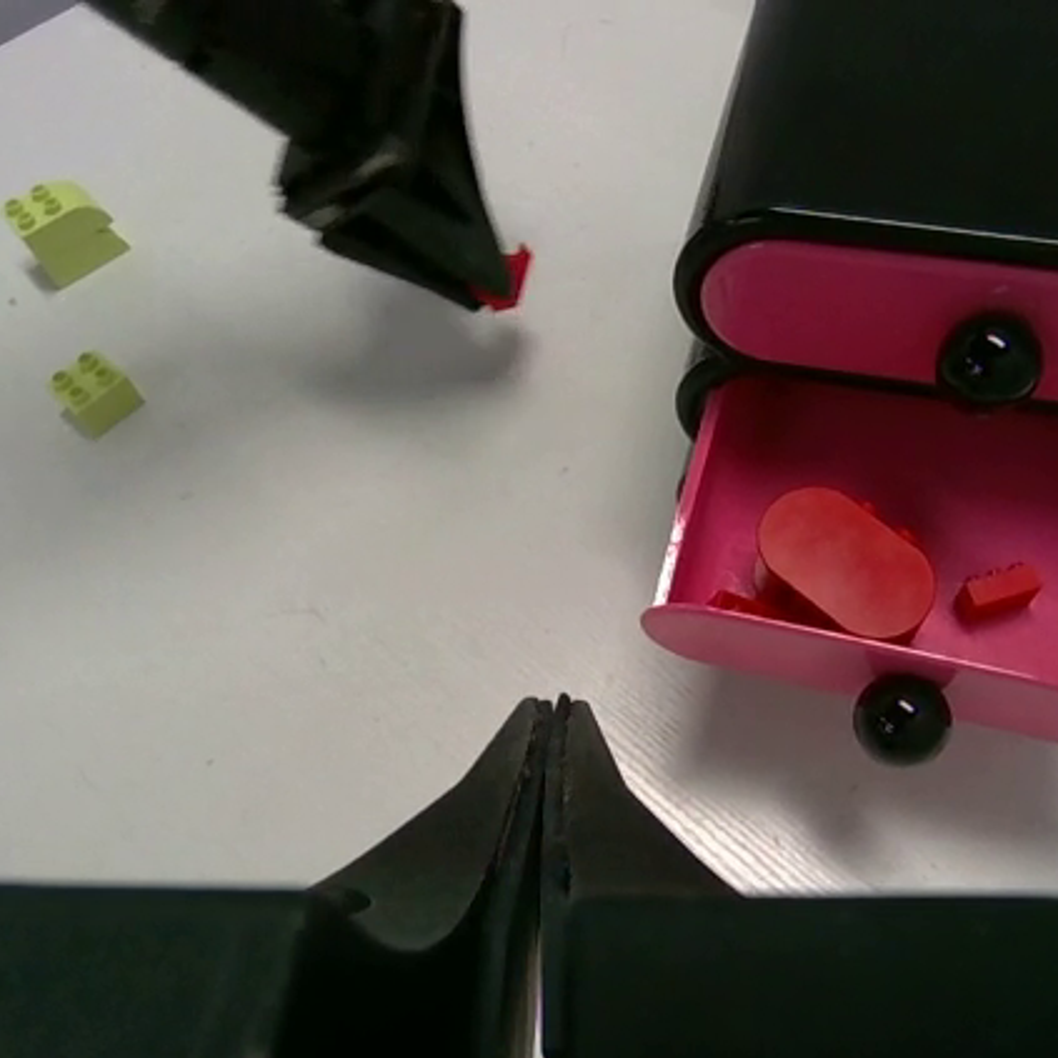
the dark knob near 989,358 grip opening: 2.8 cm.
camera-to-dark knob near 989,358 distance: 28.3 cm.
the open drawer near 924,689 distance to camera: 30.5 cm.
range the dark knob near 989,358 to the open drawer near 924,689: 10.1 cm.
